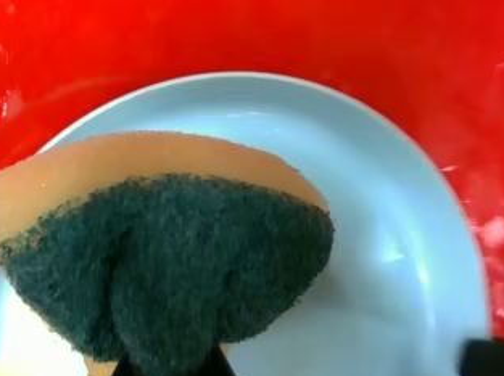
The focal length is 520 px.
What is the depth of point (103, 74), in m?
0.173
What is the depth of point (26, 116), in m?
0.168
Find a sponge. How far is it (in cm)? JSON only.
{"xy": [160, 228], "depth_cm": 8.2}
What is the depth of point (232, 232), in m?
0.084
